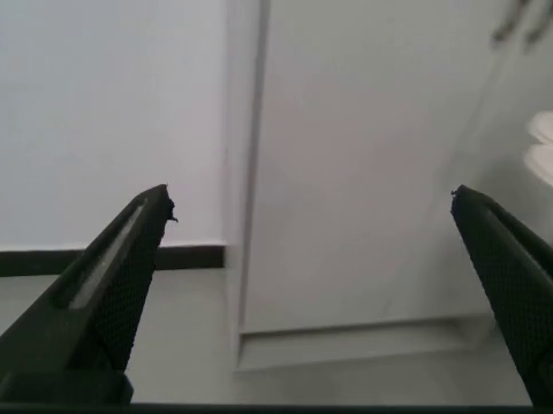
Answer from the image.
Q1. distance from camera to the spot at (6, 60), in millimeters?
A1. 483

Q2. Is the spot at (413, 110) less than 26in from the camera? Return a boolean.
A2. True

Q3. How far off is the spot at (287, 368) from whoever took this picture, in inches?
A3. 26

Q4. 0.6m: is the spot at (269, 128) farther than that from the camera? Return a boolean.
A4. False

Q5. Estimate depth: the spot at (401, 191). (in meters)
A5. 0.42

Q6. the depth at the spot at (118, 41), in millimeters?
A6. 493

